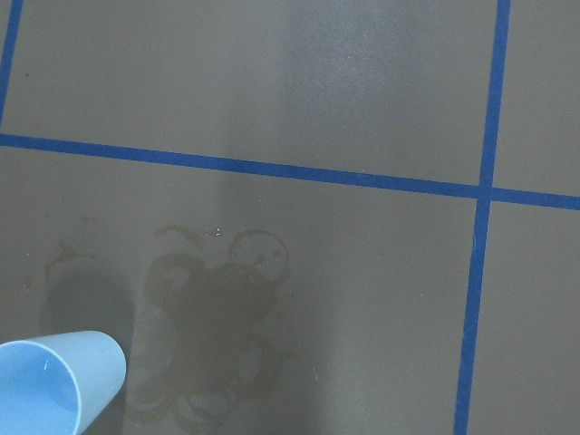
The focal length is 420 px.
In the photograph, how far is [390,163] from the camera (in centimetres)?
32.5

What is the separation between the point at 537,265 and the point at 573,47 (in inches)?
6.75

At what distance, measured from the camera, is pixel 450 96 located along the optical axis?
0.325m

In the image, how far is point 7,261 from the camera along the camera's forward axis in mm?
339

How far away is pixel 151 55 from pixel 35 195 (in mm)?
148

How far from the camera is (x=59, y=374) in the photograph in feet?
1.036

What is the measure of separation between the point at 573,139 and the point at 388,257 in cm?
16.7

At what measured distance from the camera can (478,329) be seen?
1.032 ft

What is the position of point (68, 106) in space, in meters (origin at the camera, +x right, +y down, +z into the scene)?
(-0.182, -0.090, 0.343)

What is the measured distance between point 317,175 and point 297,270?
0.249ft

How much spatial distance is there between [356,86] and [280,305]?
18.2 centimetres

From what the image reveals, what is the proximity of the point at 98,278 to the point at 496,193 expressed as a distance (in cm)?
31.8

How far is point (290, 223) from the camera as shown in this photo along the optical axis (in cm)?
32.7

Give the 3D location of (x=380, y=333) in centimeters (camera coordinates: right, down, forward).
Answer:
(6.9, 8.9, 31.9)

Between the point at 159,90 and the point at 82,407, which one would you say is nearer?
the point at 82,407

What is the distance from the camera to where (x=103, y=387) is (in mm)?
282

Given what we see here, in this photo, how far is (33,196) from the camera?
0.340 meters

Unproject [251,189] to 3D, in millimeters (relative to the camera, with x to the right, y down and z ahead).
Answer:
(-31, -21, 330)

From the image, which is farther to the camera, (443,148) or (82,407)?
(443,148)

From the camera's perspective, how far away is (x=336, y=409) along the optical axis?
1.041 feet

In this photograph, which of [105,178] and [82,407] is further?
[105,178]
